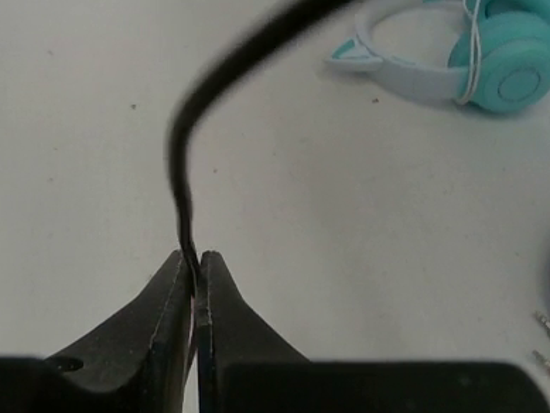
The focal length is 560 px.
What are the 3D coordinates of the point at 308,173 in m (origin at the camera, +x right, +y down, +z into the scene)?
(0.026, -0.027, 0.452)

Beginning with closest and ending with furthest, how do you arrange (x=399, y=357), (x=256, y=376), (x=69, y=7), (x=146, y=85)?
(x=256, y=376), (x=399, y=357), (x=146, y=85), (x=69, y=7)

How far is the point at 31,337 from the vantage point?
13.51 inches

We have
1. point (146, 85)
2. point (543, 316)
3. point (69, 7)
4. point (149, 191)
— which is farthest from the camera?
point (69, 7)

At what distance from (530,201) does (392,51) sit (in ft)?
0.660

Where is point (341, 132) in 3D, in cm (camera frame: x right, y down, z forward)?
(5.6, -6.4, 48.5)

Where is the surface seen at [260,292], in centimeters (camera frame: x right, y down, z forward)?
(-1.0, 5.8, 38.0)

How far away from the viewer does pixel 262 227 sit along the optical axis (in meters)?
0.414

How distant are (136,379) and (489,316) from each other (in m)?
0.362

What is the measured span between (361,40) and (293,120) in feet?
0.355

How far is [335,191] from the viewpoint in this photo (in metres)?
0.442

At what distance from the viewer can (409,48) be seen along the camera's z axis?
563mm

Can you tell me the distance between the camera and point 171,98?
49.6cm

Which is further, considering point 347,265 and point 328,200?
point 328,200

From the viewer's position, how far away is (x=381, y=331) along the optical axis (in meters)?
0.370

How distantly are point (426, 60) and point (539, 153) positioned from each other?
0.140 meters

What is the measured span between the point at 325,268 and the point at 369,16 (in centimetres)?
29.7

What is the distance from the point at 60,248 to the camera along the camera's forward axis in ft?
1.268

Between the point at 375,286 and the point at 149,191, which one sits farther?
the point at 149,191

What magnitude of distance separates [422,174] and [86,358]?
0.414m

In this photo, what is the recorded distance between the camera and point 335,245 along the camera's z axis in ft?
1.346

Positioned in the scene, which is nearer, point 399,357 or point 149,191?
point 399,357

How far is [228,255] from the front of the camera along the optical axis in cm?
39.6
